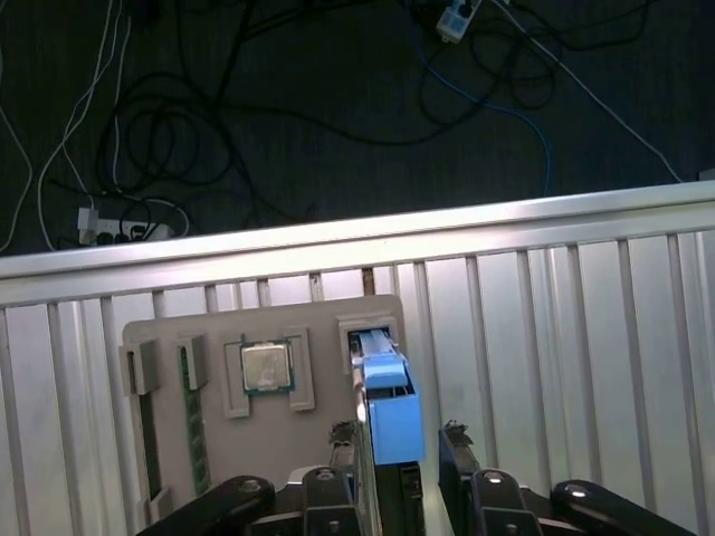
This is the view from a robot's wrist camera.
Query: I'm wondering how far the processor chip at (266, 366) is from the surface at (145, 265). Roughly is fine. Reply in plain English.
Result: The processor chip at (266, 366) lies at a distance from the surface at (145, 265) of about 12 cm.
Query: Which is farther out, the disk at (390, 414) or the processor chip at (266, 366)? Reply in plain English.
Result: For the disk at (390, 414) versus the processor chip at (266, 366), the deeper object is the processor chip.
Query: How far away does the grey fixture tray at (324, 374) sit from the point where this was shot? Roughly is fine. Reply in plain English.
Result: From the viewpoint of this photo, the grey fixture tray at (324, 374) is 33 cm away.
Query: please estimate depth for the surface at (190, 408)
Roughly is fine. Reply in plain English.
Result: In this image, the depth of the surface at (190, 408) is roughly 31 cm.
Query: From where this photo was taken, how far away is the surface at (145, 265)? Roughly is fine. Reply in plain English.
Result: The depth at the surface at (145, 265) is 33 cm.
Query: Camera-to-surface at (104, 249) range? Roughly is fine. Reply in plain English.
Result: The surface at (104, 249) has a depth from the camera of 33 cm.
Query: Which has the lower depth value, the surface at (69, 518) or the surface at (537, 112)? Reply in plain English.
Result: Looking at the surface at (69, 518) and the surface at (537, 112), the camera sits closer to the surface at (69, 518).
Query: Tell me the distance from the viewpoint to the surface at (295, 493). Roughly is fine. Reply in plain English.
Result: The surface at (295, 493) is at a depth of 11 cm.
